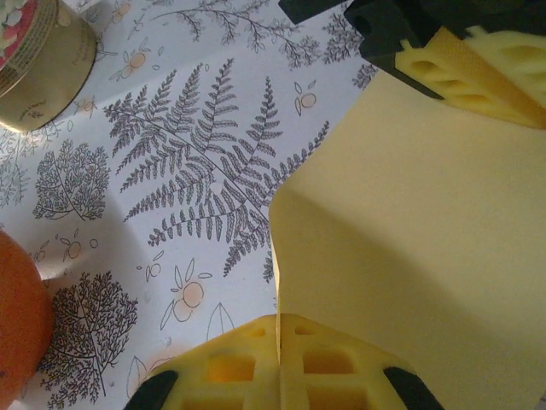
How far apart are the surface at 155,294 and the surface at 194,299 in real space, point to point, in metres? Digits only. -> 0.021
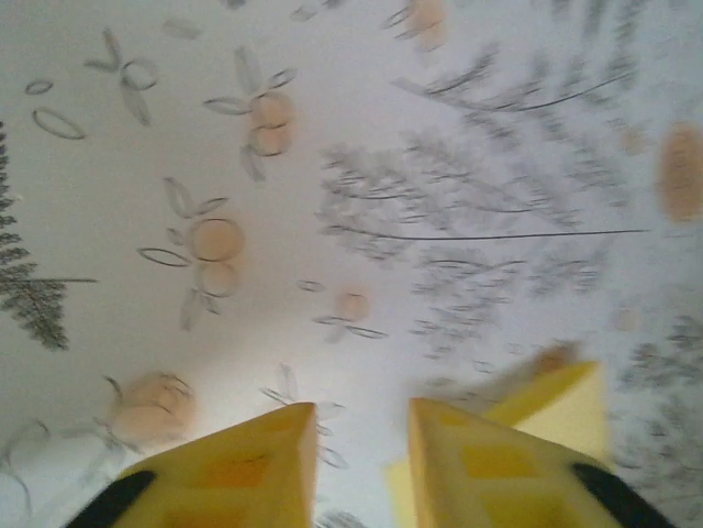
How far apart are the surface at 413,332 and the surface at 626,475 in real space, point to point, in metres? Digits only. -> 0.140
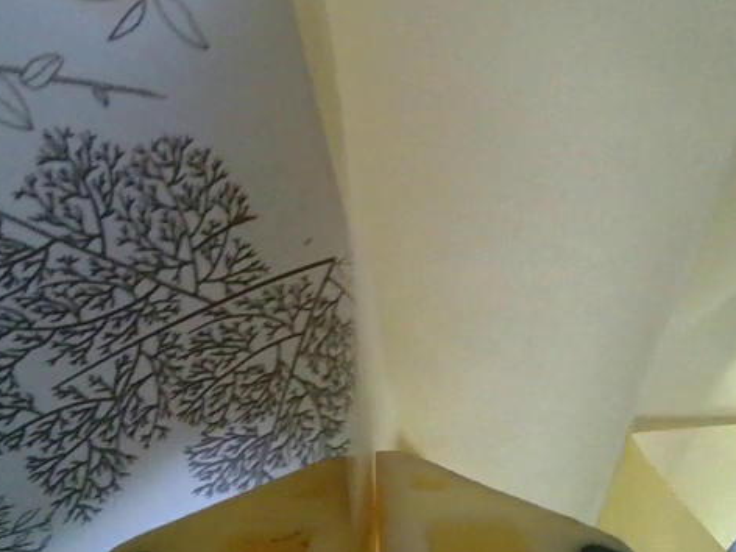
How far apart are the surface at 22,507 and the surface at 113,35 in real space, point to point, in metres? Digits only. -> 0.070
